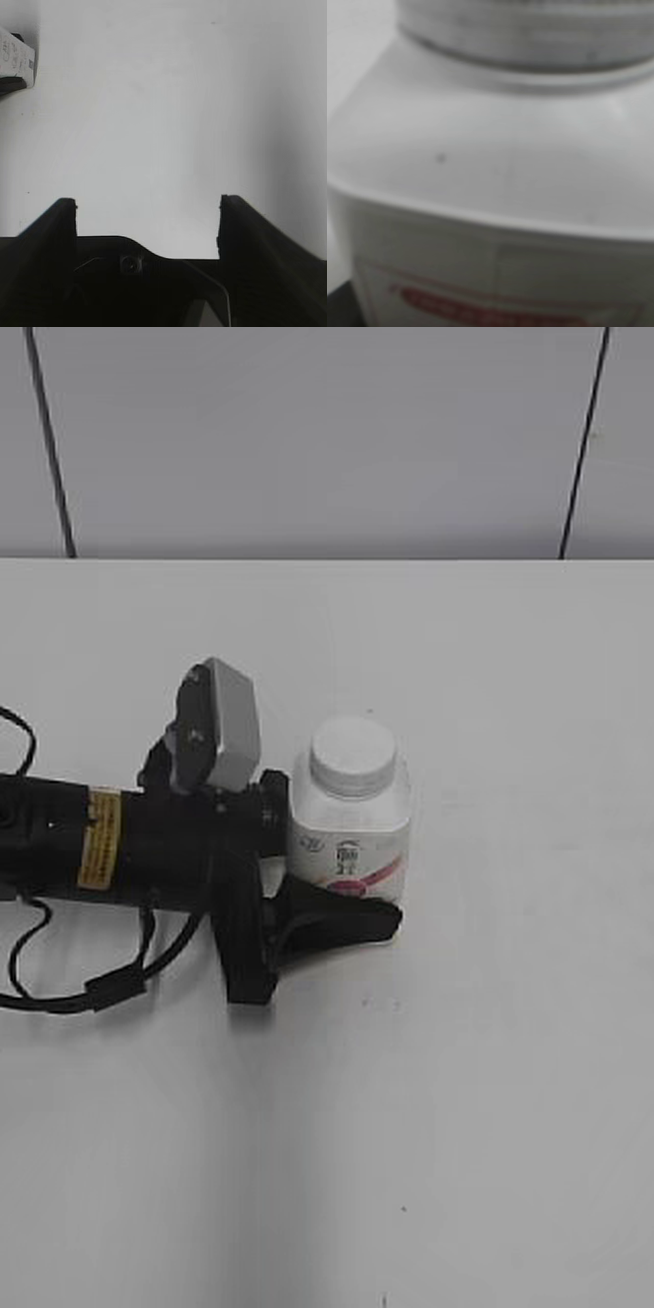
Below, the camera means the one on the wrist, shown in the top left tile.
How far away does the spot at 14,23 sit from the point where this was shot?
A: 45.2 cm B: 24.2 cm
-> A
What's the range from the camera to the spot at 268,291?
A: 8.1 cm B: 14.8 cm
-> A
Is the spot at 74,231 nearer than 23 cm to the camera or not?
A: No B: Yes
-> B
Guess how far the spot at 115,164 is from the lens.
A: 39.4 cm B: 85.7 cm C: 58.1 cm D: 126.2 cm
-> A
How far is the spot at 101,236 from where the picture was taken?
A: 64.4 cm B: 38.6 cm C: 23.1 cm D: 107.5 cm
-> B
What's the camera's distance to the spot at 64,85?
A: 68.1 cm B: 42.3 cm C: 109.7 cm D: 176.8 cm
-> B
